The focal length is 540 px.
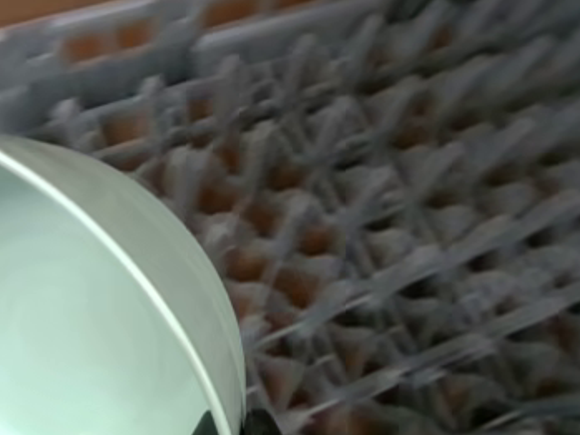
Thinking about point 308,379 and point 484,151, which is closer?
point 308,379

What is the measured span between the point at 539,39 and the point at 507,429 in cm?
30.1

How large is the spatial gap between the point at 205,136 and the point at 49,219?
0.931ft

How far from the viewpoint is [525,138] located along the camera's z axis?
0.428m

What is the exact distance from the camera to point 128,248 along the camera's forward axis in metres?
0.079

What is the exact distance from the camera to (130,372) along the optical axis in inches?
5.21

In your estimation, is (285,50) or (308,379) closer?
(308,379)

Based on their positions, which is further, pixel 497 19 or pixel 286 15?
pixel 497 19

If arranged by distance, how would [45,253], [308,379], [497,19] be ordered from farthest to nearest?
[497,19], [308,379], [45,253]

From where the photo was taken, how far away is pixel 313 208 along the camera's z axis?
0.391 meters

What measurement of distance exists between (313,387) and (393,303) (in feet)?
0.260

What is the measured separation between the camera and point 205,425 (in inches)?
3.17

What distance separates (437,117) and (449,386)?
199mm

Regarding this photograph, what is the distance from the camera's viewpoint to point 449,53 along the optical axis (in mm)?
444

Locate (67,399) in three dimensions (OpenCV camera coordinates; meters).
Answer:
(-0.060, 0.049, 0.138)

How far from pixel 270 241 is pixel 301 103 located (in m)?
0.112

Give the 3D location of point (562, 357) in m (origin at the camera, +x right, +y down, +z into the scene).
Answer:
(0.179, 0.093, 0.371)

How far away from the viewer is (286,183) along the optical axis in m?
0.397

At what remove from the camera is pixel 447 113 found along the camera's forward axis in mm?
430

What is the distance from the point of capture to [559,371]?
368mm

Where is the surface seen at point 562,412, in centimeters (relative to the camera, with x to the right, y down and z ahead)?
(17.3, 12.5, 35.8)

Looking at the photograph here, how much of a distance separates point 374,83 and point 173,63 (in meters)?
0.155

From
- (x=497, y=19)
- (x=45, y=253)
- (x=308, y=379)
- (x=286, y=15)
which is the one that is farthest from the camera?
(x=497, y=19)
